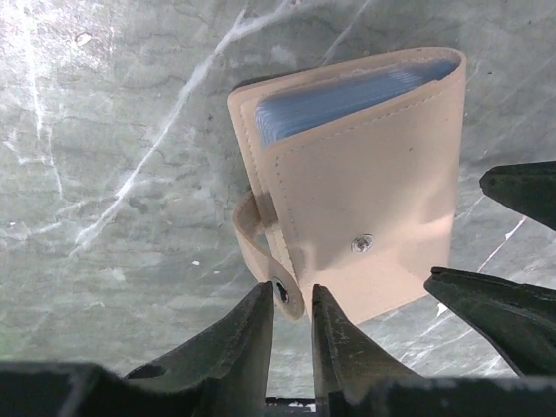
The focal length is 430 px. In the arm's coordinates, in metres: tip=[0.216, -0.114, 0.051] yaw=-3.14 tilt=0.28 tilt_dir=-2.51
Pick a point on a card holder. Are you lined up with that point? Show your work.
Card holder: pixel (347, 127)
Where the gripper would land: (291, 288)
Offset right in the picture ≈ 0.020 m
Offset up in the picture ≈ 0.054 m
Picture right, in the arm's axes = (cos(yaw), sin(yaw)) = (cos(-3.14), sin(-3.14)) = (-1.000, -0.002)
Picture up, in the arm's axes = (-sin(yaw), cos(yaw)) = (0.002, -1.000)
Move = offset right · picture right + offset up · picture up = 0.020 · (-1.000, -0.002) + 0.054 · (0.002, -1.000) = (-0.020, -0.054) m
Target = tip + move = (0.216, -0.114) + (-0.020, -0.054) = (0.196, -0.168) m
Distance to move = √((-0.020)² + (-0.054)²) = 0.058 m
Lined up (within 0.02 m)? 0.058 ≥ 0.02, so no
